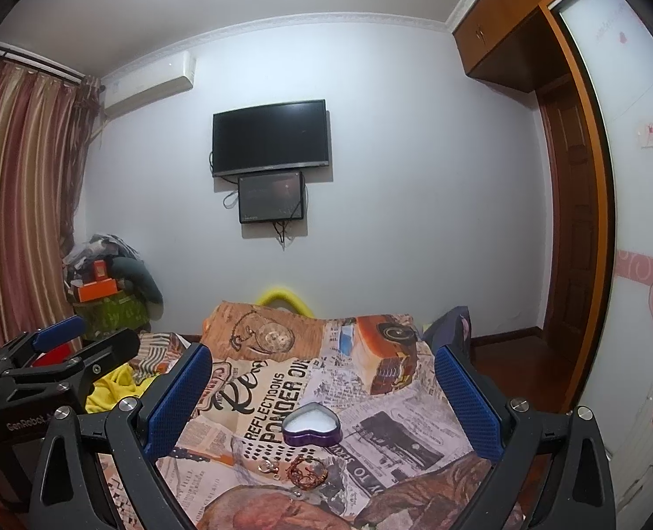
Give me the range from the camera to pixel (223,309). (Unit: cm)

Depth: 93.4 centimeters.

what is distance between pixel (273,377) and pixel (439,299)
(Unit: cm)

Just about 142.7 centimeters.

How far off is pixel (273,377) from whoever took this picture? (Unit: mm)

Around 584 millimeters.

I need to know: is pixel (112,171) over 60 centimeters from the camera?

yep

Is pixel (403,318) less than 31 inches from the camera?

nope

